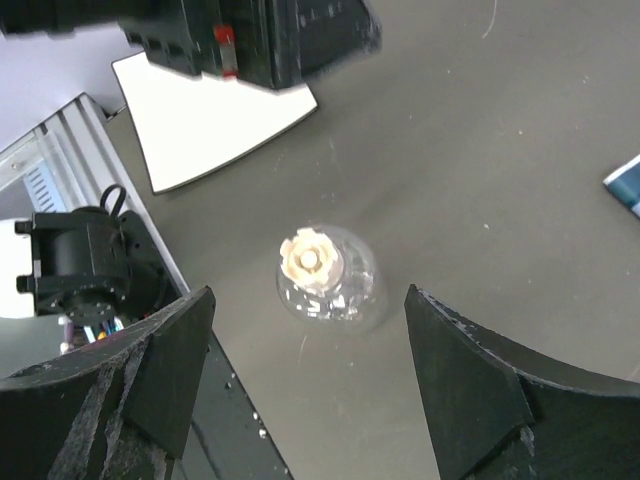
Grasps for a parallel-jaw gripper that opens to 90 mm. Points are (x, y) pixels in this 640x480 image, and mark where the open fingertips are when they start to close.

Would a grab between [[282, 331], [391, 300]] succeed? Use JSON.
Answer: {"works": false, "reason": "misses"}

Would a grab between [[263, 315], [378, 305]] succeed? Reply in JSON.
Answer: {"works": false, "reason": "slips"}

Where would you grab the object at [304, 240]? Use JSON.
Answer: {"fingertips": [[320, 226], [321, 321]]}

